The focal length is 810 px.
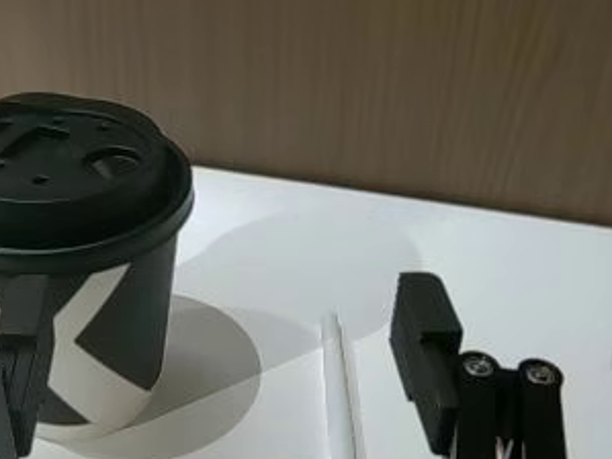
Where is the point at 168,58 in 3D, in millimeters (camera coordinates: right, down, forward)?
(-73, -91, 420)

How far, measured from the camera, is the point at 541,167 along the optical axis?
1.372 ft

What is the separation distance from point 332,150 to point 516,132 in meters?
0.091

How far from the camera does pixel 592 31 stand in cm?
37.7

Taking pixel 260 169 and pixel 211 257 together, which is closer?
pixel 211 257

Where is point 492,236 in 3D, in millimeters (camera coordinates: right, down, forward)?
(92, 3, 430)

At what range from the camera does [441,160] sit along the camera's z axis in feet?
1.396

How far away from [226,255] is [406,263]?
89mm

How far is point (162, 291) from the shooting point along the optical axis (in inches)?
11.08

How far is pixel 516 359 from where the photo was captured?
14.18 inches

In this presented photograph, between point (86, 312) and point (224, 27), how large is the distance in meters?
0.202

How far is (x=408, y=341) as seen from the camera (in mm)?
172

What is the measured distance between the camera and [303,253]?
0.410 meters

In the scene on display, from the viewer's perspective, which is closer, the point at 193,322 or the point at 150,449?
the point at 150,449

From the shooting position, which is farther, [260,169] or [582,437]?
[260,169]

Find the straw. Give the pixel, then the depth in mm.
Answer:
[346, 394], 332 mm

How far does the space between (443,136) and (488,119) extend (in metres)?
0.023

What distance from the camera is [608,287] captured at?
40.1 cm
